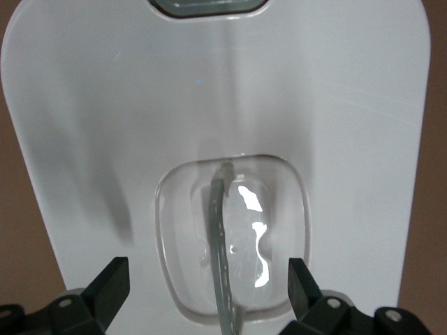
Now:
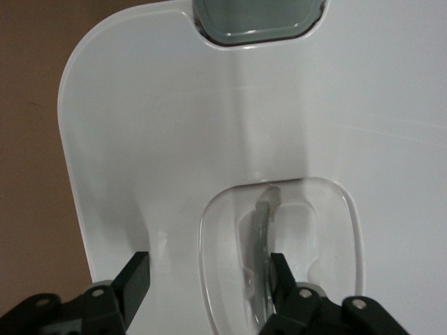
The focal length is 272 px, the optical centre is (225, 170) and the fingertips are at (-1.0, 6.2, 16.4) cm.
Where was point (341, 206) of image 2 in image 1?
[292, 184]
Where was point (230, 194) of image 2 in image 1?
[185, 168]
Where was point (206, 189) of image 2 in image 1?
[160, 163]
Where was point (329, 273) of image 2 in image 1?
[280, 244]
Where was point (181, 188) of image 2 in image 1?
[134, 161]
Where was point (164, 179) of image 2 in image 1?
[118, 151]
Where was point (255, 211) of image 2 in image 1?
[210, 186]
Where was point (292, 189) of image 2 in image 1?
[245, 165]
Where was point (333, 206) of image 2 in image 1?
[284, 184]
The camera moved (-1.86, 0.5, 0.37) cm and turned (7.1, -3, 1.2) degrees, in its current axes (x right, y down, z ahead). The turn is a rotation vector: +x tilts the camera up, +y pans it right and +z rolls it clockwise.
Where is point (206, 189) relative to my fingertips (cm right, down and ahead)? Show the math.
Match in image 1: (160, 163)
Lens distortion: small
Without the rotation = (160, 163) rotated by (-7.1, 3, -1.2) degrees = (175, 198)
Shift in x = 175 - 206 = -31 px
Pixels from centre = 175 - 225 = -50 px
Depth = (focal length * move right - pixels from centre * move ahead) / shift = (272 * (-1.86) - (-50) * 0.37) / (-31) = (-505.92 - (-18.5)) / (-31) = -487.42 / (-31) = 15.7 cm
Right of the camera = (x - centre x) * depth / focal length = (206 - 225) * 15.7 / 272 = -1.1 cm
Down from the camera = (y - centre y) * depth / focal length = (189 - 170) * 15.7 / 272 = 1.1 cm
Offset = (right, down, depth) - fingertips = (-1.1, 1.1, 15.7) - (-1.0, 6.2, 16.4) = (-0.1, -5.1, -0.7) cm
Between the fingers? no
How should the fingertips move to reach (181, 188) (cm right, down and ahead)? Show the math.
Match in image 1: (134, 161)
Lens distortion: small
Without the rotation = (134, 161) rotated by (-7.1, 3, -1.2) degrees = (149, 196)
Shift in x = 149 - 181 = -32 px
Pixels from centre = 149 - 225 = -76 px
Depth = (focal length * move right - pixels from centre * move ahead) / shift = (272 * (-1.86) - (-76) * 0.37) / (-32) = (-505.92 - (-28.12)) / (-32) = -477.8 / (-32) = 14.9 cm
Right of the camera = (x - centre x) * depth / focal length = (181 - 225) * 14.9 / 272 = -2.4 cm
Down from the camera = (y - centre y) * depth / focal length = (188 - 170) * 14.9 / 272 = 1.0 cm
Offset = (right, down, depth) - fingertips = (-2.4, 1.0, 14.9) - (-1.0, 6.2, 16.4) = (-1.4, -5.2, -1.5) cm
Between the fingers? no
